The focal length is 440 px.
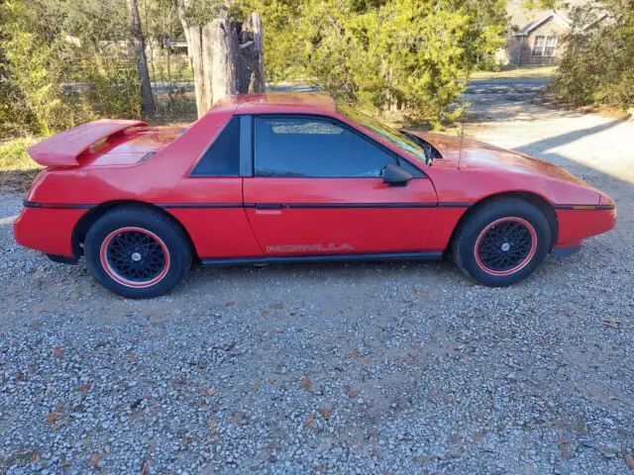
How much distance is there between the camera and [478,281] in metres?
3.60

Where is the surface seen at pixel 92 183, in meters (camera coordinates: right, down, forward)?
(-1.61, -0.39, 3.18)

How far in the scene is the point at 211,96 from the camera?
223 inches

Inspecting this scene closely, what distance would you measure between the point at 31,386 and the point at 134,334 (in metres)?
0.65

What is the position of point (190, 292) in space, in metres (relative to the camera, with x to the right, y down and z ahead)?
(-1.02, 0.44, 3.57)

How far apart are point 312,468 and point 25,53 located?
9257mm

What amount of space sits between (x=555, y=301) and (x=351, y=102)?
7.91 metres

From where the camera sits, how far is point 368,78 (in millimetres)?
9398

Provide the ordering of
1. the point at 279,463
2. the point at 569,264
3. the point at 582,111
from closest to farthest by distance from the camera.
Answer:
the point at 279,463, the point at 569,264, the point at 582,111

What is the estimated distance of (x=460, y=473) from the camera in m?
2.10

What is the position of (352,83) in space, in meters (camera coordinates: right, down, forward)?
(0.80, -3.50, 10.06)

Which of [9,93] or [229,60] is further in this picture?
[9,93]

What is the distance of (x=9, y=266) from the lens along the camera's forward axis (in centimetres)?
395

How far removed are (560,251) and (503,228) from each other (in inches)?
22.4

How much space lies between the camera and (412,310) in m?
3.34

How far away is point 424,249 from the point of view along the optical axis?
139 inches

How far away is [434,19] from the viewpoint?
28.8ft

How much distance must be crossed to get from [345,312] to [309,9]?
8977 mm

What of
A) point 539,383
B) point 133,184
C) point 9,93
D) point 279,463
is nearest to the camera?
point 279,463

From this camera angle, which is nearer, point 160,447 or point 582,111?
point 160,447

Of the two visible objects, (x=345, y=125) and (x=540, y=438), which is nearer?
(x=540, y=438)

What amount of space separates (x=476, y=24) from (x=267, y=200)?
9022mm

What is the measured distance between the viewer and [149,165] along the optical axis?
10.5ft
